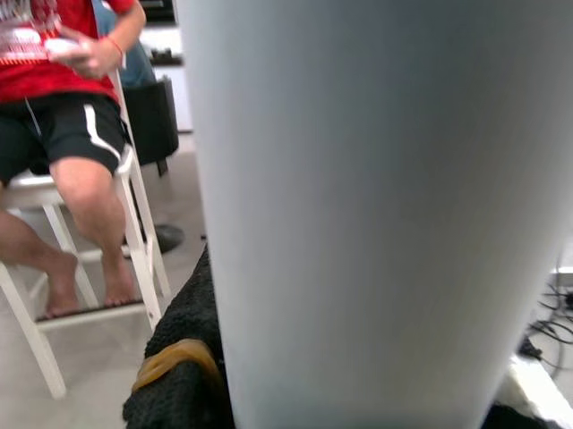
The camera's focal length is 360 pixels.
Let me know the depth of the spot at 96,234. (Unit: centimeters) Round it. I'd estimate 86 cm.
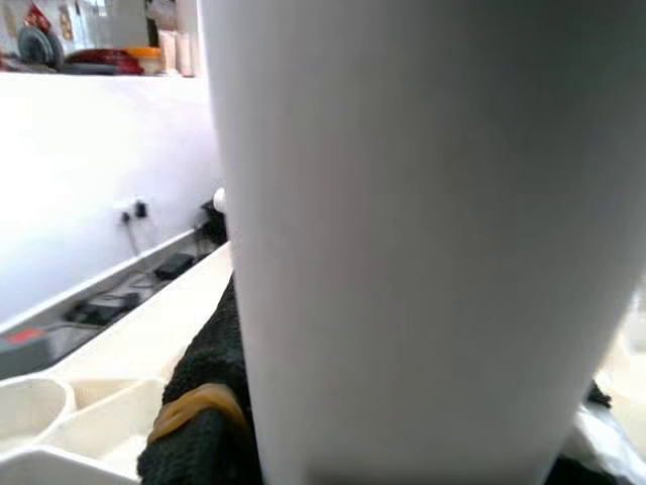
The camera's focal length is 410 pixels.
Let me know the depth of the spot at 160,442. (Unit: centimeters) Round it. I'd estimate 7 cm.
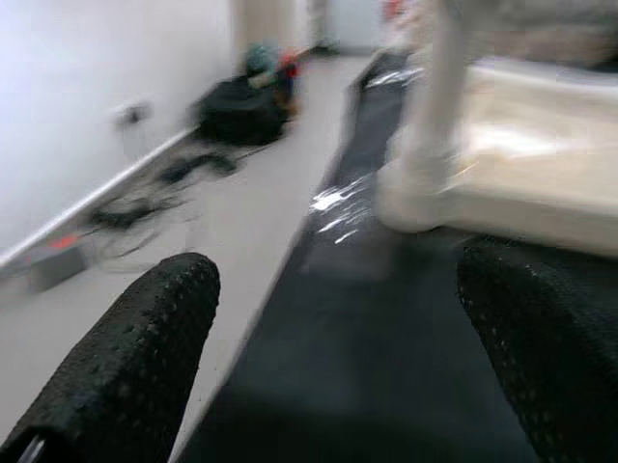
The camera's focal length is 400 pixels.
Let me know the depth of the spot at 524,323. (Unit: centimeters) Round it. I'd estimate 7 cm.
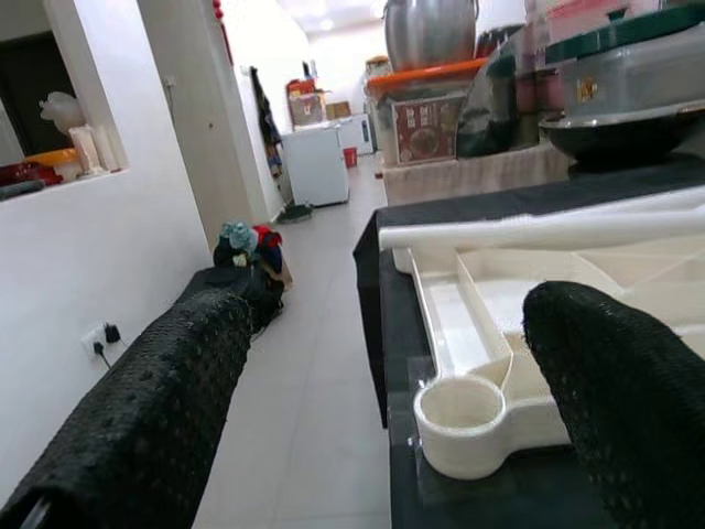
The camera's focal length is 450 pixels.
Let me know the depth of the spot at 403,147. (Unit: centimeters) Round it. I'd estimate 129 cm.
